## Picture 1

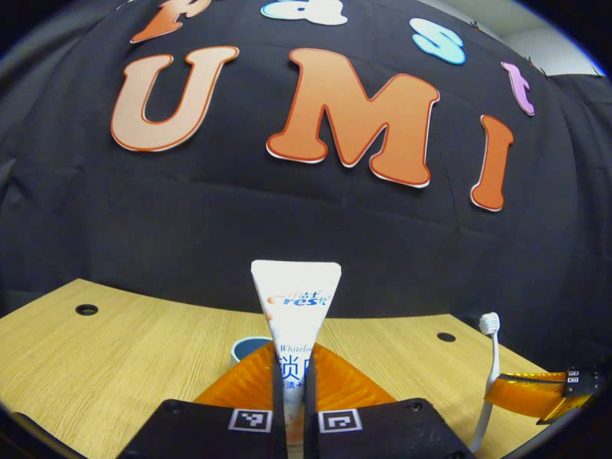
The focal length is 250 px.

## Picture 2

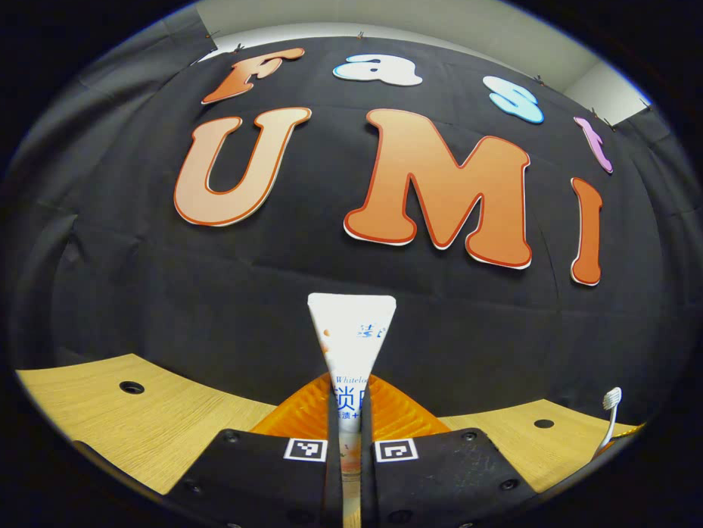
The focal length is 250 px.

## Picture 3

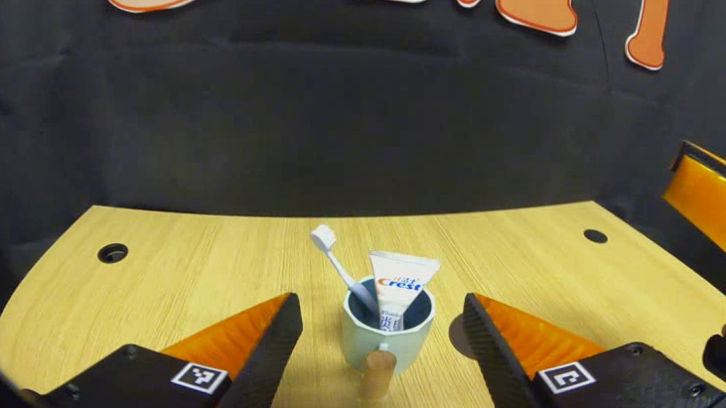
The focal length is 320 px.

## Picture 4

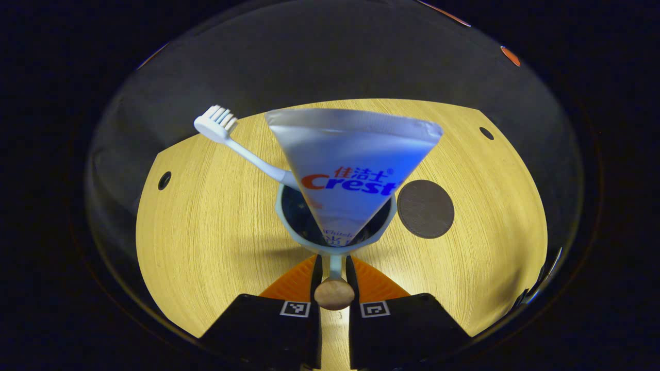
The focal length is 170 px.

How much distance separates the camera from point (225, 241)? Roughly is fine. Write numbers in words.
twenty-six centimetres
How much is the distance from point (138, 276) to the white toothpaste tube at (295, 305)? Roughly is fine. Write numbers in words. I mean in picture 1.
fifty-seven centimetres
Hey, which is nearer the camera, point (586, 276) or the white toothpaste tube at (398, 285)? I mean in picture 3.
the white toothpaste tube at (398, 285)
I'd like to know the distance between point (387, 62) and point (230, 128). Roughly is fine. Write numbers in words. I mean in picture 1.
forty-four centimetres
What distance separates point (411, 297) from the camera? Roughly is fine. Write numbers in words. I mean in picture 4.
six centimetres
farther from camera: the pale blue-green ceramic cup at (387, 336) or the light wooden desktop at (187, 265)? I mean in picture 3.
the light wooden desktop
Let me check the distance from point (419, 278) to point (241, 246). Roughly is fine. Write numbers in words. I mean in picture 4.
thirty-two centimetres
